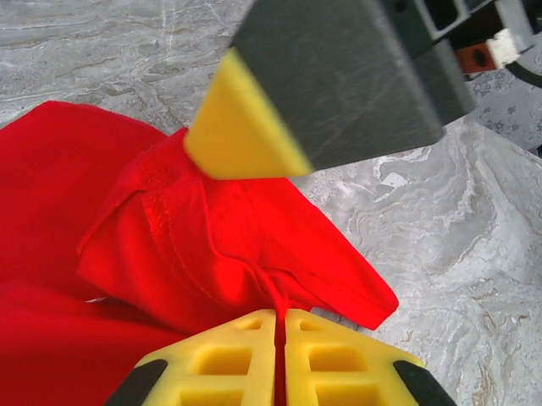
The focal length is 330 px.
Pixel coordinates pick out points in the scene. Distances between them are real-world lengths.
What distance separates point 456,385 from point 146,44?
1.464 feet

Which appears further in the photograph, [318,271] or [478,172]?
[478,172]

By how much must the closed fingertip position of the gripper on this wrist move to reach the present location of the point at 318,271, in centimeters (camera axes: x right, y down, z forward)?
(2.8, 1.1, 13.3)

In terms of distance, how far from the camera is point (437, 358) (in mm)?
257

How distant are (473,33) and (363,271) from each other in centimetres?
17.6

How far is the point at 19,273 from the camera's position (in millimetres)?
175

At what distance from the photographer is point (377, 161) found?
374 millimetres

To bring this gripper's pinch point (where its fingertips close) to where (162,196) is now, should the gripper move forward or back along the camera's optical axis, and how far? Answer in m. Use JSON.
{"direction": "forward", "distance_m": 0.032}

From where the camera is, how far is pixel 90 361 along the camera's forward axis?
0.150 metres

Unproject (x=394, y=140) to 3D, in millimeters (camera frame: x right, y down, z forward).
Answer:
(28, -15, 79)

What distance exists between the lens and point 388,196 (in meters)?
0.347

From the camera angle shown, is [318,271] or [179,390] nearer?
[179,390]

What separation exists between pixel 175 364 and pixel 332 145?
0.190 feet

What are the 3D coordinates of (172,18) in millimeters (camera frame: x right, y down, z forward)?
(-132, -238, 423)

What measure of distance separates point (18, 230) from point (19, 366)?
0.254 ft

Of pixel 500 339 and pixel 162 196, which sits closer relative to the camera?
pixel 162 196

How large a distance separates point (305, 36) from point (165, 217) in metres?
0.082

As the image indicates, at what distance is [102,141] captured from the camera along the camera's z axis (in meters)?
0.216

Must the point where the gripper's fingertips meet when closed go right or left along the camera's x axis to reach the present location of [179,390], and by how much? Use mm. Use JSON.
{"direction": "left", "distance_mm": 18}

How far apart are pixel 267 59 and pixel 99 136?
184 mm

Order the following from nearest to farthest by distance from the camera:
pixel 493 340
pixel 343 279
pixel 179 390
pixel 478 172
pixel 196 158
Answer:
pixel 179 390, pixel 196 158, pixel 343 279, pixel 493 340, pixel 478 172

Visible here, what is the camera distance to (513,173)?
44.6 centimetres

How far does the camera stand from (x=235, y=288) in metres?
0.116

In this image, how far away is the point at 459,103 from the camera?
84mm

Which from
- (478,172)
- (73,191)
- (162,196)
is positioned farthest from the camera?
(478,172)

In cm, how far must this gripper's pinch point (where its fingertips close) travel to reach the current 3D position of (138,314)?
10.0

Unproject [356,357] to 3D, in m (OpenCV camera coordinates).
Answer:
(0.017, 0.032, 0.069)
